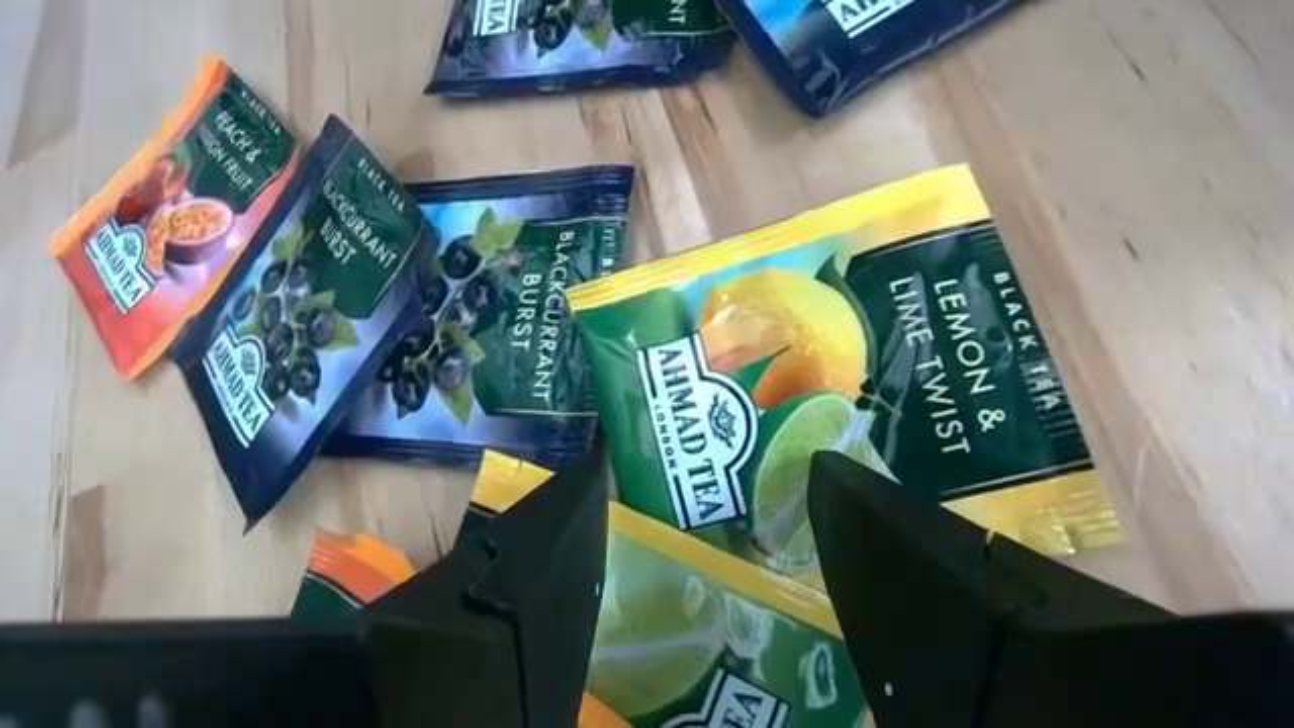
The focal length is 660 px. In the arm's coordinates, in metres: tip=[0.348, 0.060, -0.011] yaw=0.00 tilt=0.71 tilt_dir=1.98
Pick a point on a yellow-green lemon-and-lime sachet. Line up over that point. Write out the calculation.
Yellow-green lemon-and-lime sachet: at (850, 385)
Spot straight below the gripper: (723, 476)
Offset right in the image ≈ 0.021 m
Offset up in the image ≈ 0.013 m
Image right, in the arm's axes = (cos(yaw), sin(yaw)) = (cos(0.00), sin(0.00)) = (1.000, 0.000)
Image up, in the arm's axes = (-sin(yaw), cos(yaw)) = (0.000, 1.000)
Move = offset right * image right + offset up * image up = 0.021 * (1.000, 0.000) + 0.013 * (0.000, 1.000) = (0.021, 0.013) m
Target = tip + move = (0.348, 0.060) + (0.021, 0.013) = (0.369, 0.073) m
Distance to move = sqrt(0.021^2 + 0.013^2) = 0.025 m
Lined up before moving (within 0.02 m)? 0.025 >= 0.02, so no
